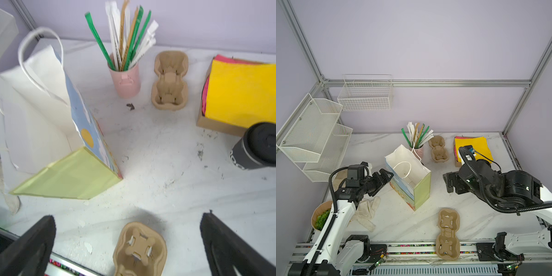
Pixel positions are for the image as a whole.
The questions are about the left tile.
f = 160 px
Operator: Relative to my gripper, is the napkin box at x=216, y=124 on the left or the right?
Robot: It's right for the napkin box at x=216, y=124.
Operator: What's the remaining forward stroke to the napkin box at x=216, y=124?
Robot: Estimated 32.6 cm.
